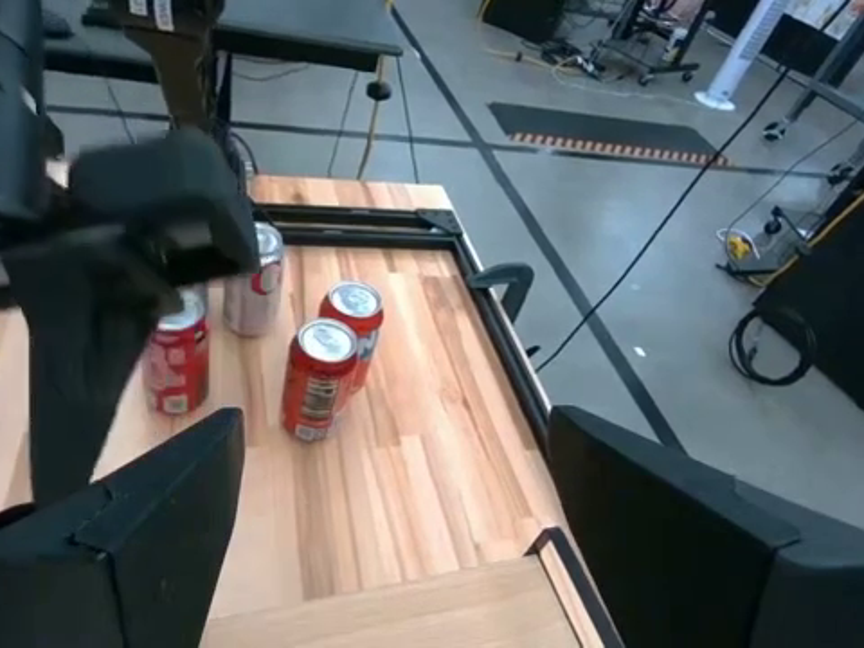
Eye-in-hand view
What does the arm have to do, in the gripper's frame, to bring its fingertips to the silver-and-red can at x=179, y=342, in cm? 16.2 centimeters to the left; 13.8 centimeters down; 38.5 centimeters forward
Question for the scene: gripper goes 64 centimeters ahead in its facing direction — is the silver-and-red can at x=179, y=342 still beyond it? no
